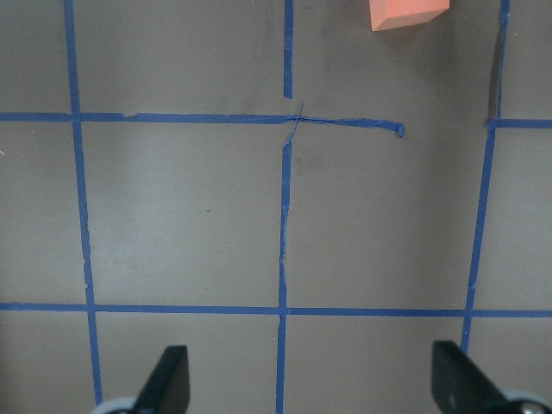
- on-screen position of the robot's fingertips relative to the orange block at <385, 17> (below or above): Below
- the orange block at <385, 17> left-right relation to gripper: Right
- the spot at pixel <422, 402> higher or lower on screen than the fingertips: Lower
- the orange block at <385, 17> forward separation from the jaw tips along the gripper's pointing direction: 26.0 centimeters
